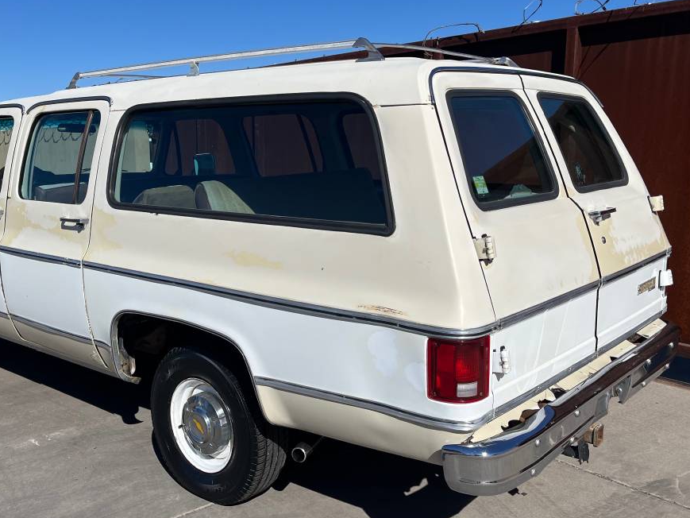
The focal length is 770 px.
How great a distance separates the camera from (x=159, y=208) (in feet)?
11.9

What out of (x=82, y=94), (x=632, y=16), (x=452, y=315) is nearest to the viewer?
(x=452, y=315)

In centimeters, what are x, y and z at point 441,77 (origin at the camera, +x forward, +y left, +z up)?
(302, -37, 70)

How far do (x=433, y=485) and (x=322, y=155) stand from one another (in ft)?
6.03

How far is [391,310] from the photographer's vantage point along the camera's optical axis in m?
2.77

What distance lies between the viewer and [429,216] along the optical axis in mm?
2751

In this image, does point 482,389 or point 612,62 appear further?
point 612,62

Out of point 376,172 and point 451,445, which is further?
point 376,172

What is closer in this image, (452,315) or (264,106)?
(452,315)

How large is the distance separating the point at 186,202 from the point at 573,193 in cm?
183

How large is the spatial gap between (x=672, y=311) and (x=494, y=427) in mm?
3386

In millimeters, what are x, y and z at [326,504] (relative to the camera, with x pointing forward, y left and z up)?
(3780, 91, -1215)

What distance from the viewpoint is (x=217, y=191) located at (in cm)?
361

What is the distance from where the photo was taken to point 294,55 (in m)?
3.57

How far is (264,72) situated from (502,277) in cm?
139

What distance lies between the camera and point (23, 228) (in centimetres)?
429

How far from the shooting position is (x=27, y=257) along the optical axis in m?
4.23

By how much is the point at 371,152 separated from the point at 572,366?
1.44 m

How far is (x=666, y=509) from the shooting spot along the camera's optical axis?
378 centimetres

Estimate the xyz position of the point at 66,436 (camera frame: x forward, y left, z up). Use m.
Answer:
(4.55, 1.69, -1.08)

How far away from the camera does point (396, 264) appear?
9.15ft

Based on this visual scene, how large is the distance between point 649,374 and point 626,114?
8.80ft

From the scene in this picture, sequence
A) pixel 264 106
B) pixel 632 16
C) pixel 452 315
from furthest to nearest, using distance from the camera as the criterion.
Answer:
1. pixel 632 16
2. pixel 264 106
3. pixel 452 315
